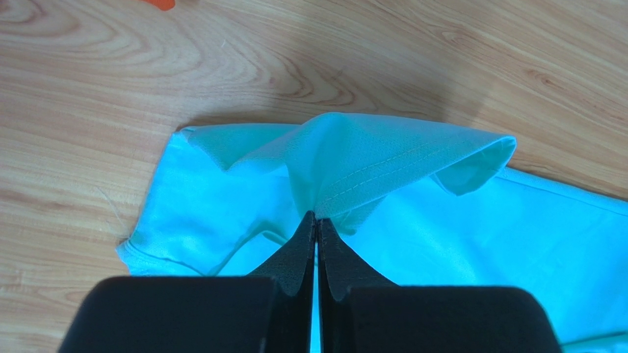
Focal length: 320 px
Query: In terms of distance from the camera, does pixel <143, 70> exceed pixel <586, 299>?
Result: No.
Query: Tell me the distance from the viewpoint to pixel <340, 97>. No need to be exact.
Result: 0.22 m.
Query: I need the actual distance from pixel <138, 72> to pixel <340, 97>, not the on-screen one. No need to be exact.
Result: 0.13 m.
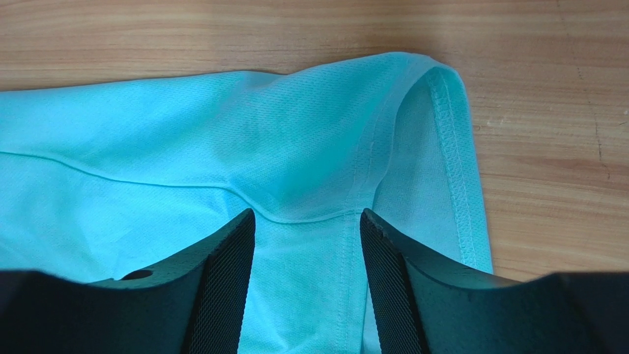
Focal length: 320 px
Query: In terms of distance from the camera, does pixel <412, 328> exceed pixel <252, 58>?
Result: No.
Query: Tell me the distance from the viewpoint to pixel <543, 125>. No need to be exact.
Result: 0.15 m.
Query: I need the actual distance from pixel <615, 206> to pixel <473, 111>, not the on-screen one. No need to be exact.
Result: 0.09 m.
